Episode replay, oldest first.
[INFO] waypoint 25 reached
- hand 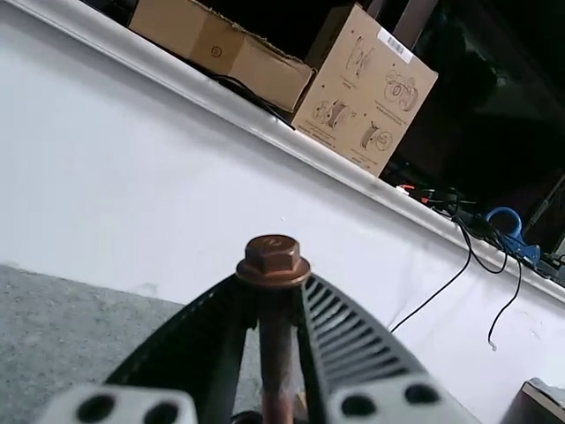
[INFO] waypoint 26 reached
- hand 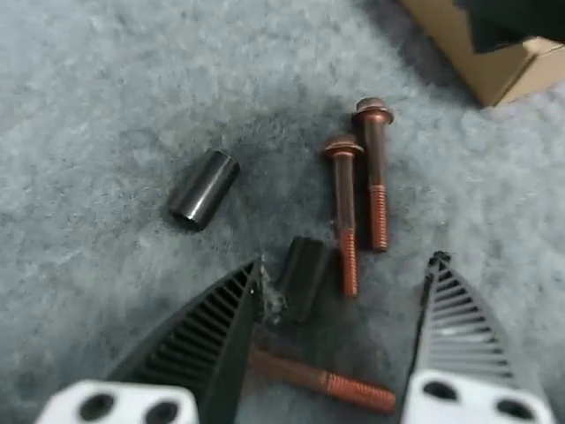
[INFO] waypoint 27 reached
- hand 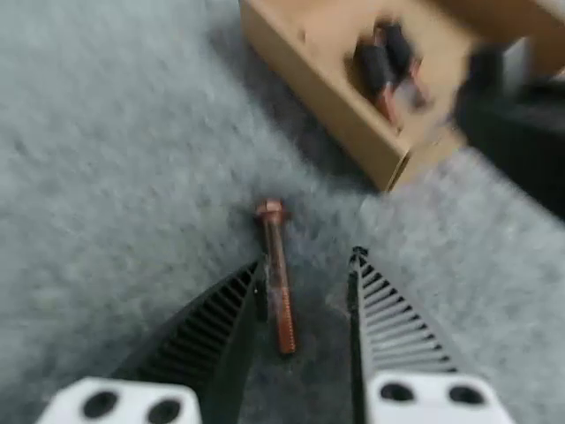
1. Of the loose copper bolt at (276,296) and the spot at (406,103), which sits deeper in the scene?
the spot at (406,103)
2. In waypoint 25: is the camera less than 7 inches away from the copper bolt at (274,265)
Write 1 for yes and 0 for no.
1
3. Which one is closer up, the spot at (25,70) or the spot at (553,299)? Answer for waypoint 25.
the spot at (25,70)
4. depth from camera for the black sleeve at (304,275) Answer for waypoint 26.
around 6.1 inches
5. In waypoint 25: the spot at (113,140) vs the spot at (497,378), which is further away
the spot at (497,378)
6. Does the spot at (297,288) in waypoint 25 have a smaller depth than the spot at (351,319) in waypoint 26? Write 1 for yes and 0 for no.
1
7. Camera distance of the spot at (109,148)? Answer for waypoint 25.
around 16.1 inches
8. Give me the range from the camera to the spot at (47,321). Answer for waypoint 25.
around 14.0 inches
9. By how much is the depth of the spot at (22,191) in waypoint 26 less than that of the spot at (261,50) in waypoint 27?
3.5 inches
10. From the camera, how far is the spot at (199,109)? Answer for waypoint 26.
around 7.9 inches
